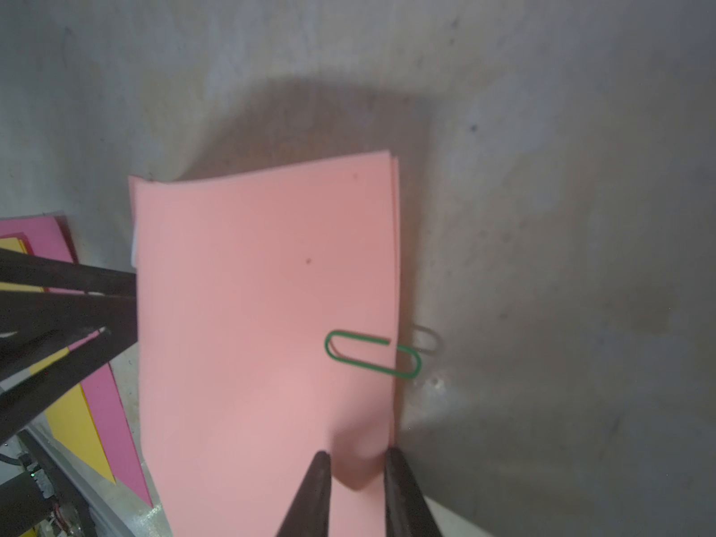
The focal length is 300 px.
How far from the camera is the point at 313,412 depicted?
95 mm

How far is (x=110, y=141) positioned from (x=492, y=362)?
0.159 meters

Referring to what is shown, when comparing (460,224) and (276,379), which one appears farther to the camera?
(276,379)

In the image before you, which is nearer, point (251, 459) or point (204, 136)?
point (204, 136)

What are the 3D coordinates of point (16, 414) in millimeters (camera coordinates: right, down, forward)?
(-116, 46, 100)

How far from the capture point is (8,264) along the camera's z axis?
0.109 metres

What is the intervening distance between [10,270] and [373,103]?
0.139 m

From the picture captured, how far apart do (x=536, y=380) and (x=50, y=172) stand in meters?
0.235

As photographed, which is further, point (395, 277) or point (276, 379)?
point (276, 379)

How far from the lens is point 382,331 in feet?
0.254

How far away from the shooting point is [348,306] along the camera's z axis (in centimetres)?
8.0

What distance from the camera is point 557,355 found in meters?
0.060

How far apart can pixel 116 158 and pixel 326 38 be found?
108mm

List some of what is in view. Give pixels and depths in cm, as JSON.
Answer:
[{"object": "green paperclip", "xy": [372, 354], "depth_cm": 8.0}]

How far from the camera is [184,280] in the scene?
115 millimetres

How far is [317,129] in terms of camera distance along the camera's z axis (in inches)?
2.99

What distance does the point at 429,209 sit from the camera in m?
0.066

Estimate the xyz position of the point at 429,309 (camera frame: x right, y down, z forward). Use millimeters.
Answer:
(17, 10, 72)
